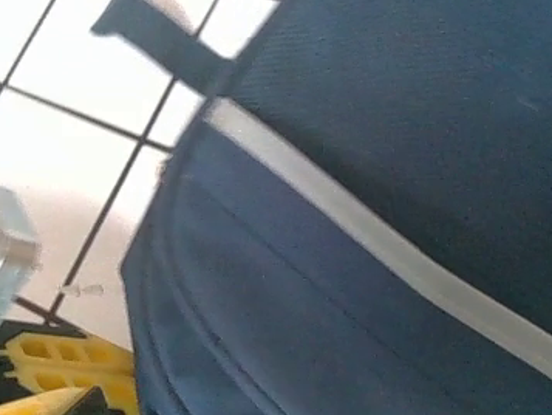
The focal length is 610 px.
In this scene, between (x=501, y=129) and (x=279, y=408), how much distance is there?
10.2 centimetres

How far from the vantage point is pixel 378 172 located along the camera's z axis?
0.589 feet

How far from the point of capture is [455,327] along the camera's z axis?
0.16 metres

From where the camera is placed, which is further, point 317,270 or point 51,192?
point 51,192

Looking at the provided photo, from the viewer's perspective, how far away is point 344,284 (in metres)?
0.17

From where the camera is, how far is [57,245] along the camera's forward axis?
0.33 m

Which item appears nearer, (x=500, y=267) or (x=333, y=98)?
(x=500, y=267)

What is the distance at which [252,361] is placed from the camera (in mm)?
174

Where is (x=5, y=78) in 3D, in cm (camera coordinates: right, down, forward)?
(-15.6, -7.5, 36.7)

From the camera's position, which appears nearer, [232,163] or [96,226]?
[232,163]

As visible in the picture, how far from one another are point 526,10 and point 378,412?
12.8 cm

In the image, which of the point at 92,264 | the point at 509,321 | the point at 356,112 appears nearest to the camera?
the point at 509,321

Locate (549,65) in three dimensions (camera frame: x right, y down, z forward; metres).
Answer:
(0.082, -0.042, 0.175)

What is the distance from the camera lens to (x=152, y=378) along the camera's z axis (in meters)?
0.20

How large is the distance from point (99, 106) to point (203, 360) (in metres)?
0.20

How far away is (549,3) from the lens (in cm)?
18.0

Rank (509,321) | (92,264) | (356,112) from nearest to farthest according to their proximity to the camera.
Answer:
1. (509,321)
2. (356,112)
3. (92,264)

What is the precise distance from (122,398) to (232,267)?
0.243 feet

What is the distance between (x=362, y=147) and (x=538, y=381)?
0.266 feet

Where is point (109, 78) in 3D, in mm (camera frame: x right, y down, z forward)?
(-92, -72, 347)

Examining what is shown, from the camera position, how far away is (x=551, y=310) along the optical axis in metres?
0.16

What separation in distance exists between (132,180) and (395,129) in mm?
181

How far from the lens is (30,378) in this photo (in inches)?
8.19
